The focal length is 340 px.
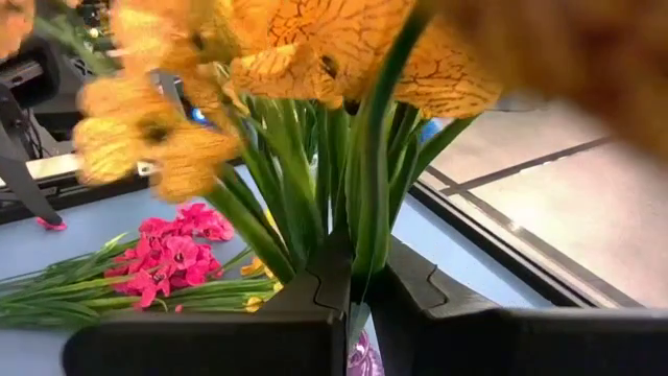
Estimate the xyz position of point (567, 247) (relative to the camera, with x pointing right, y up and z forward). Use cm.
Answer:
(110.1, -29.2, 157.0)

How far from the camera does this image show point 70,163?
53.8cm

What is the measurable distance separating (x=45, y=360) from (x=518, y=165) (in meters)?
2.387

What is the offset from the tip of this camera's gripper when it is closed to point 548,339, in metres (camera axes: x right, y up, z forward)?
(0.012, 0.002, -0.075)

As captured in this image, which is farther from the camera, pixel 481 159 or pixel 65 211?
pixel 481 159

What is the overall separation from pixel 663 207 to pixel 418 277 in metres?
2.494

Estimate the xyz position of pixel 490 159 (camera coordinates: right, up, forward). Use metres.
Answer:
(1.044, 0.168, 2.232)

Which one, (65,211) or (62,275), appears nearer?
(62,275)

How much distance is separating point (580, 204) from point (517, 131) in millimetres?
915

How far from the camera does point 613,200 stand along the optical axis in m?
1.878

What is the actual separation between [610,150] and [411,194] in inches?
104.32

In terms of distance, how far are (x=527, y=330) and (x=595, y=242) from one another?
2.010 metres

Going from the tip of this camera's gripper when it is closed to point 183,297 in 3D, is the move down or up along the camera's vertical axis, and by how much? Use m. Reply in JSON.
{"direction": "down", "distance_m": 0.081}

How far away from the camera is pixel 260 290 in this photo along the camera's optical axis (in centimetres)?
29.4

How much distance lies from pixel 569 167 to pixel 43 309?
2.587 metres

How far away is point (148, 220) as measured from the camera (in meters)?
0.334

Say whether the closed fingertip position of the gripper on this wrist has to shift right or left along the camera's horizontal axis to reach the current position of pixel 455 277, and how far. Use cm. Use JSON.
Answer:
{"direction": "right", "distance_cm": 11.5}

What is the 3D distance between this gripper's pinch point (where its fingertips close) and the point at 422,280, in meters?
0.041

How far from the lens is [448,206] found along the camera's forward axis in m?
0.425

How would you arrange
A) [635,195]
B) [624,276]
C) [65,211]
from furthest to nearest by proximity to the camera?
[635,195] → [624,276] → [65,211]

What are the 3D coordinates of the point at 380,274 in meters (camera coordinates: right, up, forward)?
(0.012, -0.022, 0.082)

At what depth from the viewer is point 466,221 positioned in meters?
0.398

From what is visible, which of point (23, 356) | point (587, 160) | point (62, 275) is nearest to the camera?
point (23, 356)

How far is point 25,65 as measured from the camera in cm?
19.2

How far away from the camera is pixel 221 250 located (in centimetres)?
37.9

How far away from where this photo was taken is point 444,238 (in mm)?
395

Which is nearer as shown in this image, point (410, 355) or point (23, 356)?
point (410, 355)
